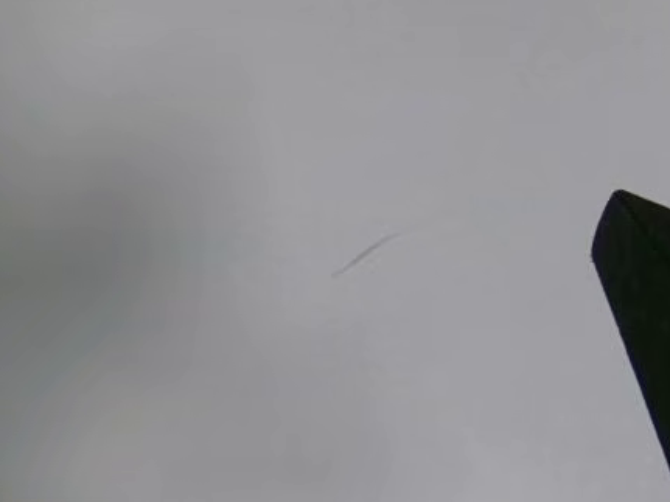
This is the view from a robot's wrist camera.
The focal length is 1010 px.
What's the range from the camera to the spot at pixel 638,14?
Approximately 33.6 centimetres.

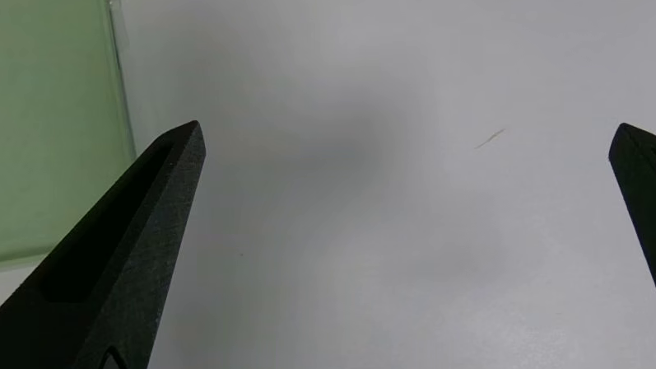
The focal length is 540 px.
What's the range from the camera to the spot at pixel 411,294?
Approximately 29.2 centimetres.

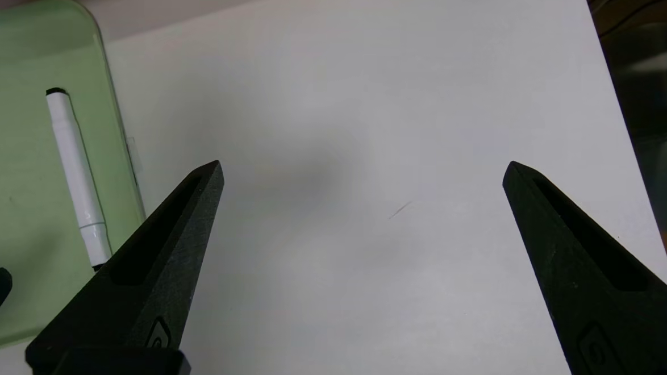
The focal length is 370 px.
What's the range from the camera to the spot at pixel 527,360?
Approximately 29.3 centimetres.

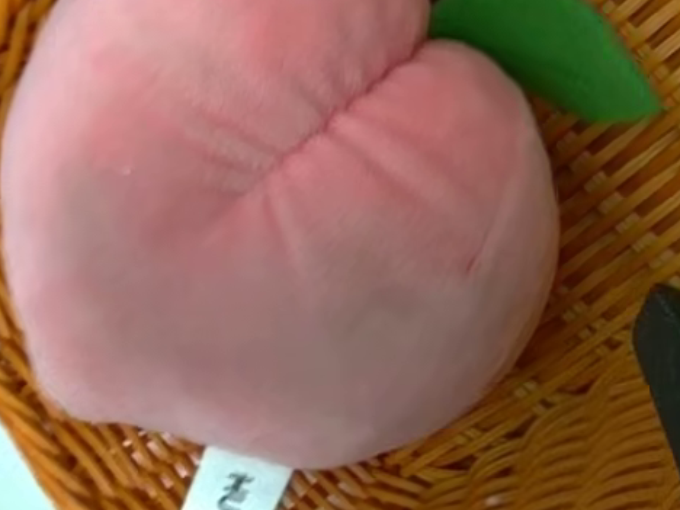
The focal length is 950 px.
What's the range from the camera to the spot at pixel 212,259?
Approximately 17.1 centimetres.

